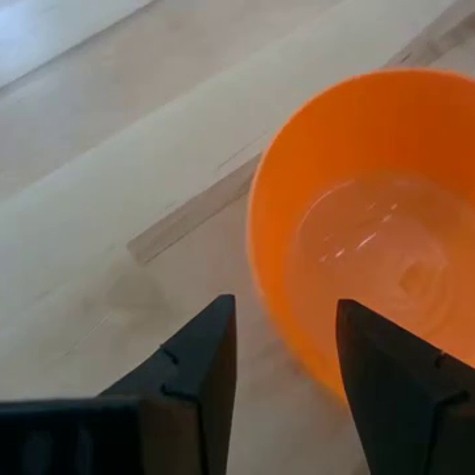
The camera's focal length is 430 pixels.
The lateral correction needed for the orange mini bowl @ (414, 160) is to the right.
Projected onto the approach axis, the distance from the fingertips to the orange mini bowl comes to 3.0 in.
